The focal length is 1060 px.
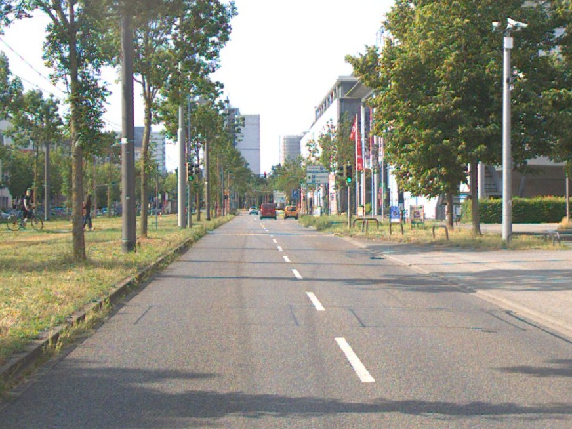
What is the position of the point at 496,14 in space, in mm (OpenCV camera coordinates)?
(7625, -6876, 37964)

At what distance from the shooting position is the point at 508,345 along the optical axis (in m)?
11.6

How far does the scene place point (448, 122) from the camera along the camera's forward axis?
129 feet

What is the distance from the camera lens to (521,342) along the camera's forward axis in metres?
11.9

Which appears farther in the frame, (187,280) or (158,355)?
(187,280)

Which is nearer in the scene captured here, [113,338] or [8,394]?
[8,394]

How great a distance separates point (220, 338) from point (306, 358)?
5.34ft

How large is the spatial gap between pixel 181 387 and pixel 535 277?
1326 cm

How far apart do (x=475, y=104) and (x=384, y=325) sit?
26555mm

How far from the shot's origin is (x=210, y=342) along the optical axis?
11.5 metres

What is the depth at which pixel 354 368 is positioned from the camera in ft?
32.0

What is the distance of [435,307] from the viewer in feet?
51.0

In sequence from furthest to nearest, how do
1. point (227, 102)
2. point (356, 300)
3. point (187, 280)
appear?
point (227, 102) → point (187, 280) → point (356, 300)

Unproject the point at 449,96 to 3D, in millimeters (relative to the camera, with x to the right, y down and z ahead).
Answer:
(5762, -3968, 37307)

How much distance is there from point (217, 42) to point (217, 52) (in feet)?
1.46

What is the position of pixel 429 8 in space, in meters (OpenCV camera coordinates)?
(5.11, -6.99, 37.58)

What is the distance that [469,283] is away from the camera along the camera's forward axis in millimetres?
19979

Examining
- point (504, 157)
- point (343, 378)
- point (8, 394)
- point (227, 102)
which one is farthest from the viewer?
point (227, 102)

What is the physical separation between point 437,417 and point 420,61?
32.2 metres

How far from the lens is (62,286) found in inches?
620

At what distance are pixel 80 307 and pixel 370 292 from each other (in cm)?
619

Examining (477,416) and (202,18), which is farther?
(202,18)

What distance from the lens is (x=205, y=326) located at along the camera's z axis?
42.0ft
